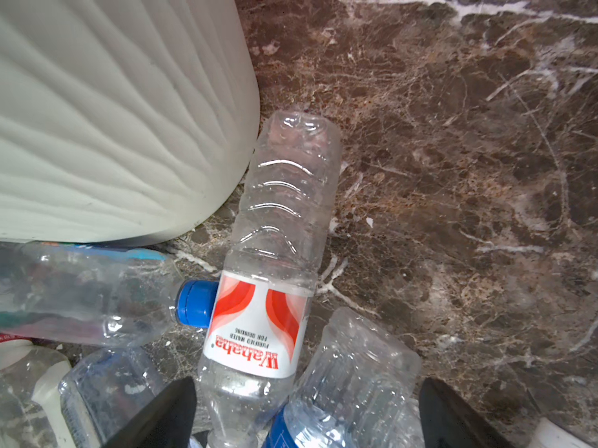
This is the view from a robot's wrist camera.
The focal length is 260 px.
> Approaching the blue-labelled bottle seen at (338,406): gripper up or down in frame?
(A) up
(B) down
(B) down
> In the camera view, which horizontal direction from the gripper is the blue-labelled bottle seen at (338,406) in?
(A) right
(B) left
(A) right
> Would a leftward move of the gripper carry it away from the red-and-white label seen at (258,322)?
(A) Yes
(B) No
(B) No
